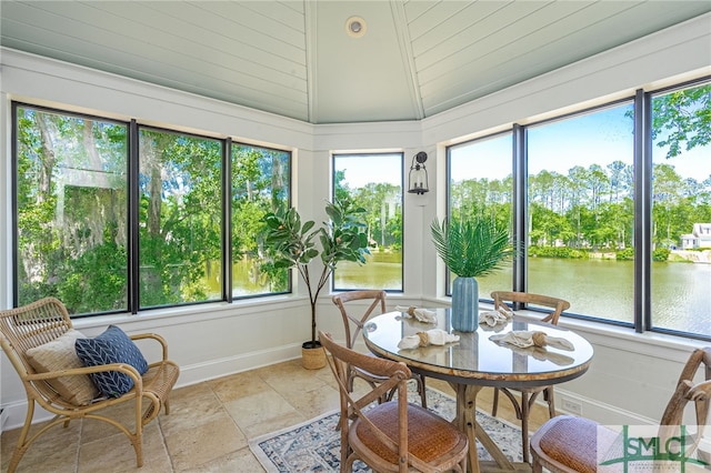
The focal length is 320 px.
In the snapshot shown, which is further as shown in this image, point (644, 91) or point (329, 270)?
point (329, 270)

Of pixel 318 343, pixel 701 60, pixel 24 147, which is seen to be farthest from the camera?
pixel 318 343

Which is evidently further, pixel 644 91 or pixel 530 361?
pixel 644 91

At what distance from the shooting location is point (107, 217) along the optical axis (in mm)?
2955

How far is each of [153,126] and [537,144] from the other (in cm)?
371

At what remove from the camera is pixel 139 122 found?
3.07 meters

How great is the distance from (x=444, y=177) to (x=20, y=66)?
393 centimetres

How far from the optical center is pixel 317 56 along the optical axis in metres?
3.35

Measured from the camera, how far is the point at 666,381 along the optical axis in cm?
220

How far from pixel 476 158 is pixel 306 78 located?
2.06m

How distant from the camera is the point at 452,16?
2758mm

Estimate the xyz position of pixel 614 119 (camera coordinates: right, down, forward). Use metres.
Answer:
(2.08, -0.94, 2.60)

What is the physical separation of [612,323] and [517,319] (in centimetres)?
93

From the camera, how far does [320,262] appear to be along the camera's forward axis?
3.96 m

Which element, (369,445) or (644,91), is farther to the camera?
(644,91)

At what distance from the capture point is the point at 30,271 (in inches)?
104

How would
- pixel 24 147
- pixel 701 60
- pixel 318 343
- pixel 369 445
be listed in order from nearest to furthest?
pixel 369 445
pixel 701 60
pixel 24 147
pixel 318 343

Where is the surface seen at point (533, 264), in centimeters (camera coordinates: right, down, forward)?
(170, 27, 310)

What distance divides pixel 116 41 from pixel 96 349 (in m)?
2.41

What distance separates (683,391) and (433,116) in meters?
3.27

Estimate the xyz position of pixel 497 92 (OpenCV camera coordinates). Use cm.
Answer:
(138, -140, 315)

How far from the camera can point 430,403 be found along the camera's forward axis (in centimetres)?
281

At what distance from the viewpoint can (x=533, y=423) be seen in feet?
8.07
